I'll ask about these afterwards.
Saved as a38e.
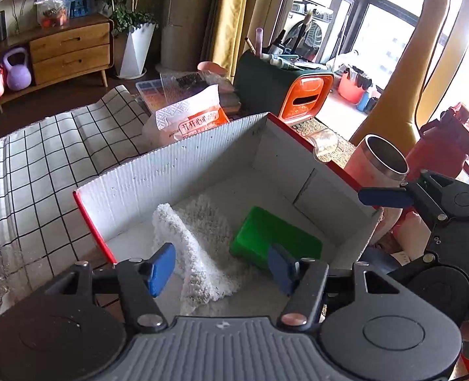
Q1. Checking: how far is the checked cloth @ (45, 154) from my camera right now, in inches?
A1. 13.1 inches

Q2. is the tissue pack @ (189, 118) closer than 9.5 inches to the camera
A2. No

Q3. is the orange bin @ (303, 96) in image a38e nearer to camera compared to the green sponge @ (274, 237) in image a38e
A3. No

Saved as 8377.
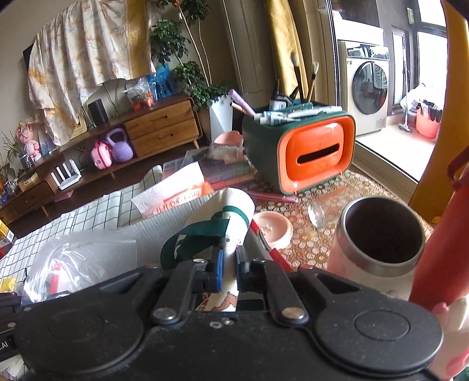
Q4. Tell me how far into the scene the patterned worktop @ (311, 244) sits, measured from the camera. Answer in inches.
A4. 12.5 inches

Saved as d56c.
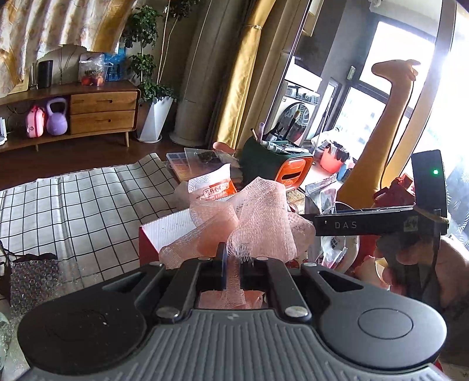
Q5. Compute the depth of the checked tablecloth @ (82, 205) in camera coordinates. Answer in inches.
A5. 15.9 inches

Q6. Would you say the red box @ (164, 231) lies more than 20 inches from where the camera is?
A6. No

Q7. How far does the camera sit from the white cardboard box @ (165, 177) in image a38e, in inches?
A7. 11.1 inches

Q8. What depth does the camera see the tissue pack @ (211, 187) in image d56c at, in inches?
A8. 18.0 inches

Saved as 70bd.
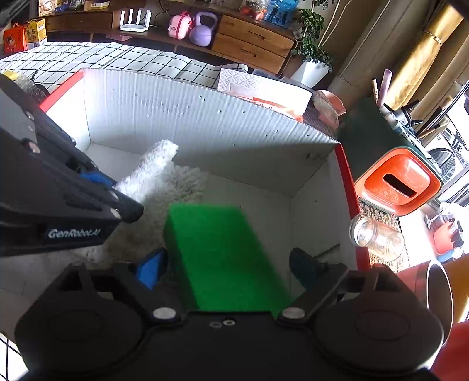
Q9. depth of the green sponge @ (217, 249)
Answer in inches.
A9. 5.3 inches

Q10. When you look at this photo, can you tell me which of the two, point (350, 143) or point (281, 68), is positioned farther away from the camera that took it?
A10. Point (281, 68)

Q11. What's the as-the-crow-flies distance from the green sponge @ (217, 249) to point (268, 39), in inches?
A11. 59.3 inches

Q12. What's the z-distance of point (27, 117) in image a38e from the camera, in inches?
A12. 41.1 inches

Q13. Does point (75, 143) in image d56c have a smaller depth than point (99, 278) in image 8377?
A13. No

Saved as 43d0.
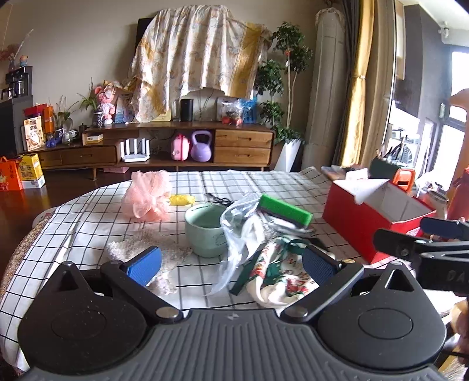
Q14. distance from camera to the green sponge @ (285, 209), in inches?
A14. 16.5 inches

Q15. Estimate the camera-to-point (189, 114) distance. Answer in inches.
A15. 74.8 inches

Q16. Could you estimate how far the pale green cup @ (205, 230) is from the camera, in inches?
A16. 14.0 inches

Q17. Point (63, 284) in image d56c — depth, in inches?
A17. 10.2 inches

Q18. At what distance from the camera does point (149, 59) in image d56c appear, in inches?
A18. 54.1 inches

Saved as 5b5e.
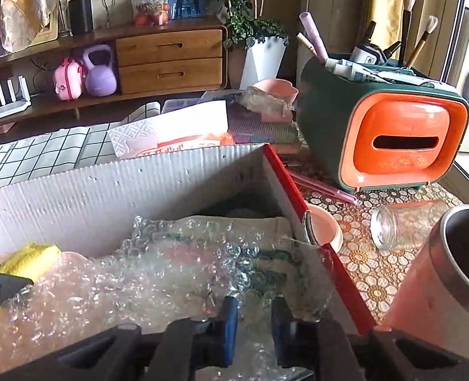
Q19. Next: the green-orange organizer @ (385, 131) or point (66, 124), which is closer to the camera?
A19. The green-orange organizer @ (385, 131)

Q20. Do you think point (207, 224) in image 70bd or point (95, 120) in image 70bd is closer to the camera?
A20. Point (207, 224) in image 70bd

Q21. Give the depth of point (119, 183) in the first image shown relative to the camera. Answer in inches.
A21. 9.1 inches

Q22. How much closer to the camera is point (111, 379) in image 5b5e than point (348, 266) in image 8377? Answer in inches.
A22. 3.7 inches

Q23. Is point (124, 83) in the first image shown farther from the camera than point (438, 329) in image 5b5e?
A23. Yes

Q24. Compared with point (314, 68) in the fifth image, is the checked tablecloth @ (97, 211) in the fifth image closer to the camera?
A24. Yes

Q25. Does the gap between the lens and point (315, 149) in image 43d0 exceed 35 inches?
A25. Yes

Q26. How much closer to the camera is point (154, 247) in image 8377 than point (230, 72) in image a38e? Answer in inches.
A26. 50.3 inches

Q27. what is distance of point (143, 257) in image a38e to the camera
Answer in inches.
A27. 10.8 inches

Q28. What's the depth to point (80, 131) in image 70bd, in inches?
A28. 7.7 inches

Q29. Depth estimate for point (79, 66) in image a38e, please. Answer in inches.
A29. 44.6 inches

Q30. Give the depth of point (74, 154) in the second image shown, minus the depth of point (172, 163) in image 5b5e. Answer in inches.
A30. 50.5 inches

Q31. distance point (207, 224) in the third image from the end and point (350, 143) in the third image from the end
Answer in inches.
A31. 11.7 inches

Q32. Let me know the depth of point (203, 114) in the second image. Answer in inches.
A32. 60.5 inches

